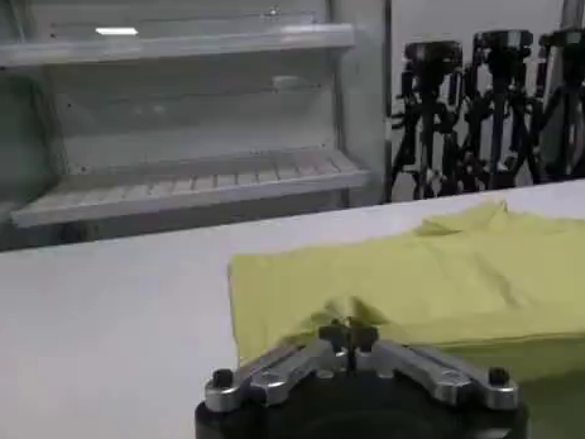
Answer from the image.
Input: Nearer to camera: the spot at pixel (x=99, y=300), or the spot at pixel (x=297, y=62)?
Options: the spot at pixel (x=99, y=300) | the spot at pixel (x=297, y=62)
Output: the spot at pixel (x=99, y=300)
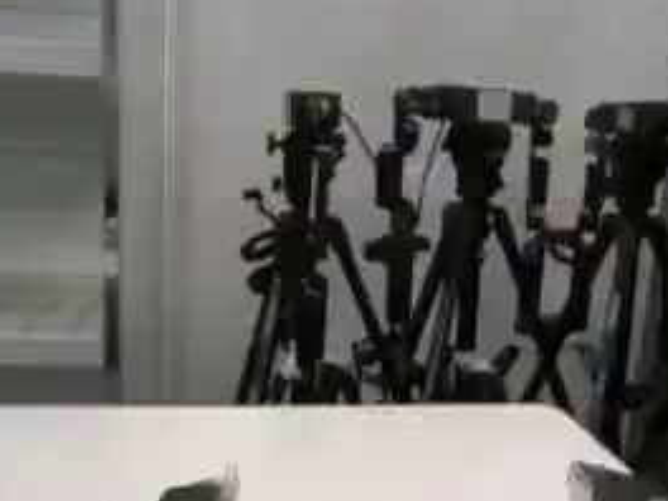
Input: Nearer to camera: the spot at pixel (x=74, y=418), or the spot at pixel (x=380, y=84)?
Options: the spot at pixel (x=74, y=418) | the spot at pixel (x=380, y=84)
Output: the spot at pixel (x=74, y=418)
